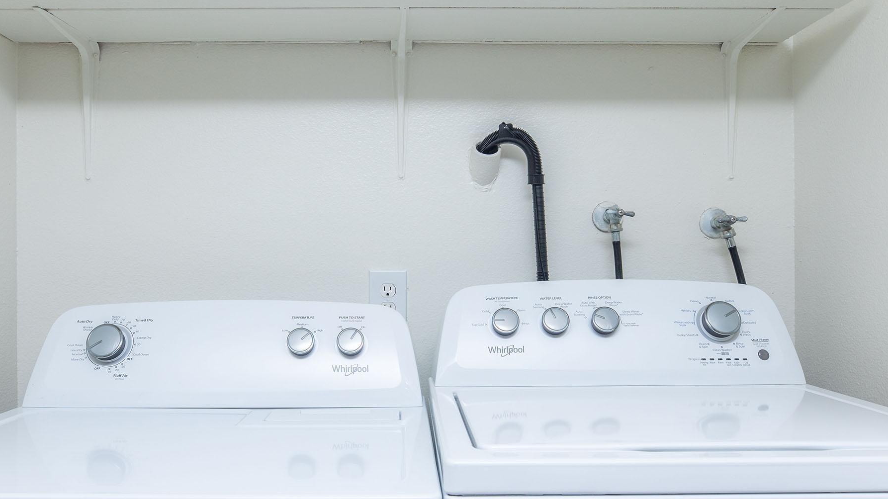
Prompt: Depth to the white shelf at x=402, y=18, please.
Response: 1.45 metres

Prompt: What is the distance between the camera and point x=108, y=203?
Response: 1.63 metres

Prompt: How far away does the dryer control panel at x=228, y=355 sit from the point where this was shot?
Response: 1.35 metres

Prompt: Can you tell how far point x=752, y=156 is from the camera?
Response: 1.64 metres

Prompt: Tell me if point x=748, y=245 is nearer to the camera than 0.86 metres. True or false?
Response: False

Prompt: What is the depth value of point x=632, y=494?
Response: 0.89 metres

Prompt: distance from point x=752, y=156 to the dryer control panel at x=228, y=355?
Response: 1.13 metres

